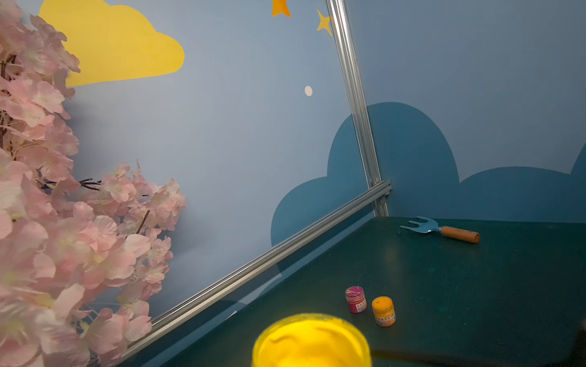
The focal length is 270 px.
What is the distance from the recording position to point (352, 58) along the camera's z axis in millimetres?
776

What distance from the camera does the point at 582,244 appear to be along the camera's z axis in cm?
41.9

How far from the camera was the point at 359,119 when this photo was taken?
2.624 feet

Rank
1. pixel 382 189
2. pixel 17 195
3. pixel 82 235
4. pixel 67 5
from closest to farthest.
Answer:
pixel 17 195 → pixel 82 235 → pixel 67 5 → pixel 382 189

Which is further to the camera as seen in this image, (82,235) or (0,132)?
(0,132)

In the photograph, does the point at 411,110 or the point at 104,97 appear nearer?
the point at 104,97

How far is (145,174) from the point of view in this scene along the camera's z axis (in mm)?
508

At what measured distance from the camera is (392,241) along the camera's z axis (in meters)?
0.640

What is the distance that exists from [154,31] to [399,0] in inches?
20.25

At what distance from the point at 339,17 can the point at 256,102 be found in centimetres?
32.6

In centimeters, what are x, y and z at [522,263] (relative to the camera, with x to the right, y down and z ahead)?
(39.1, 12.7, 42.4)

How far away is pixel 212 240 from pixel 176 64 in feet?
1.038

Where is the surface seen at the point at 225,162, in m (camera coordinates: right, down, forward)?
(-0.140, -0.036, 0.596)

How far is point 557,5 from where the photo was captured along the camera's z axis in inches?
18.06

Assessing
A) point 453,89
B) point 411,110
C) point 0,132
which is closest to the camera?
point 0,132

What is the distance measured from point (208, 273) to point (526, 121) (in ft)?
2.290

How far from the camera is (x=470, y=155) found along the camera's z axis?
2.009 ft

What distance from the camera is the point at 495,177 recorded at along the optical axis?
1.902 feet

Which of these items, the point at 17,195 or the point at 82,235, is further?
the point at 82,235

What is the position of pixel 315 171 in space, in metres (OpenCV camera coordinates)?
(0.064, -0.024, 0.733)

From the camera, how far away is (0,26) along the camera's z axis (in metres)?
0.322

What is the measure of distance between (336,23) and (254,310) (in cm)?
69.0

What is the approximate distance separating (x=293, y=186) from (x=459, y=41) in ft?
1.483
